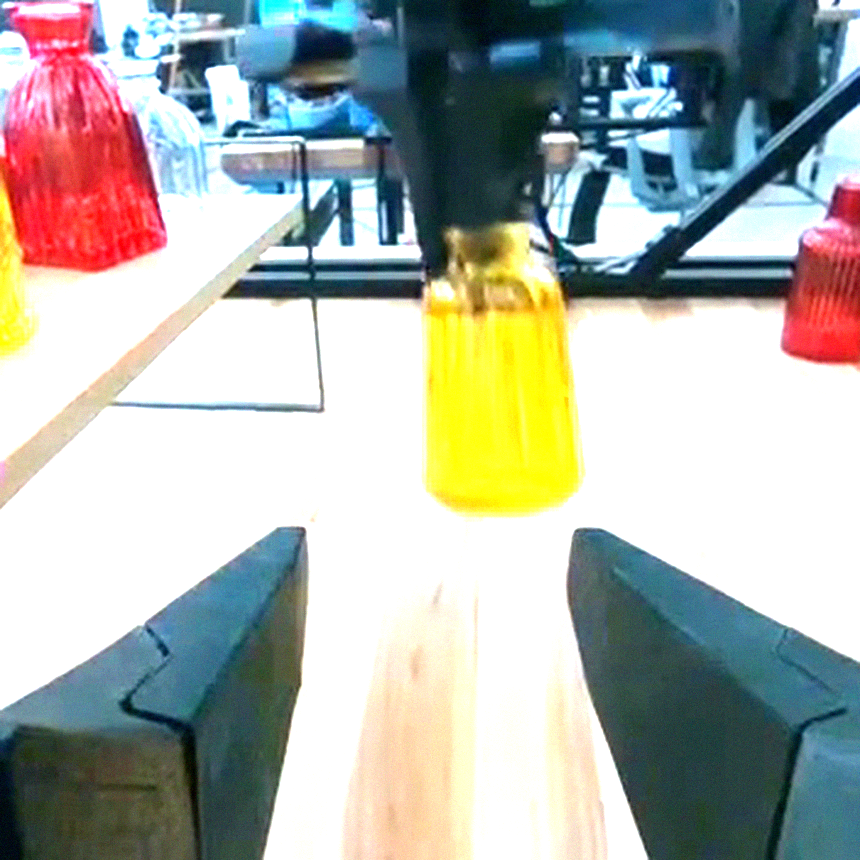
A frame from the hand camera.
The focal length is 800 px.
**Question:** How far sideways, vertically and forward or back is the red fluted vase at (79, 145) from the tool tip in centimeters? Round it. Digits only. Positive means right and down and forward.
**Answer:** [-14, -5, 27]

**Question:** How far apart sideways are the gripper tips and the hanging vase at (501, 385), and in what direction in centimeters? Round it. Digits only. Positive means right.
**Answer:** 4

